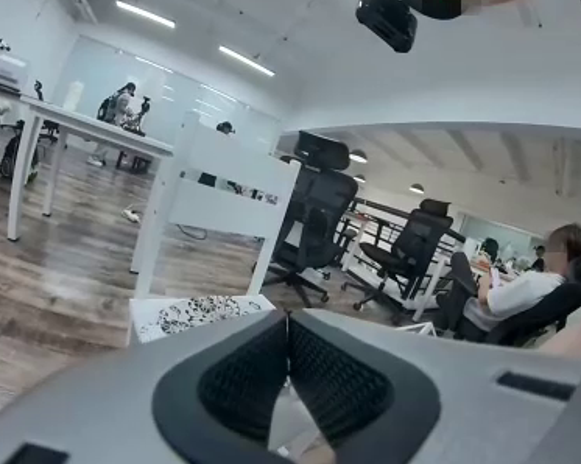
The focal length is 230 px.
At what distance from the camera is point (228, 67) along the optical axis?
4705mm

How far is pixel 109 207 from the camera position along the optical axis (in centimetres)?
199.9

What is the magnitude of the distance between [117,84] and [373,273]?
19.840ft

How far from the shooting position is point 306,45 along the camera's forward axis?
4.008 m

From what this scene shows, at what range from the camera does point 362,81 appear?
3695 millimetres

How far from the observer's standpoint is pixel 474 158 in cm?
483.1

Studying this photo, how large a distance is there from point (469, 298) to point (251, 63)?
5.062 meters

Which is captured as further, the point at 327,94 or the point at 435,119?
the point at 327,94

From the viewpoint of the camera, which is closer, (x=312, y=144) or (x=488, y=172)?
(x=312, y=144)

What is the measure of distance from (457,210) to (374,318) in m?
5.214

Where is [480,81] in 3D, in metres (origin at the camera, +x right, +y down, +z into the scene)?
(2.235, -1.673, 1.937)

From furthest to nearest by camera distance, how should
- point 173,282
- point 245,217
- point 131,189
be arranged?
point 131,189, point 173,282, point 245,217

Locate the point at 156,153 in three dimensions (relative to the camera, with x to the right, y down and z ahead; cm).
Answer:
(-70.9, -40.0, 109.1)

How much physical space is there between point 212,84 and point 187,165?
561.0 centimetres

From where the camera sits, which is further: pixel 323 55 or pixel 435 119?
pixel 323 55

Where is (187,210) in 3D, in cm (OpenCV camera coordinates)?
(-23.3, -4.4, 50.6)

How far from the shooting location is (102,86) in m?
3.580

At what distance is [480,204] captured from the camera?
5039 millimetres

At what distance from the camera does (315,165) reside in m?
1.287

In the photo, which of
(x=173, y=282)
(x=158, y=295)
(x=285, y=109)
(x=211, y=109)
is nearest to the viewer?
(x=158, y=295)

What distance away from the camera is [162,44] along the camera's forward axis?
3.782 m

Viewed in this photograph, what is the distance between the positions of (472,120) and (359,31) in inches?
101.24

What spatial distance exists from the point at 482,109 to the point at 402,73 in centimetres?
152.7
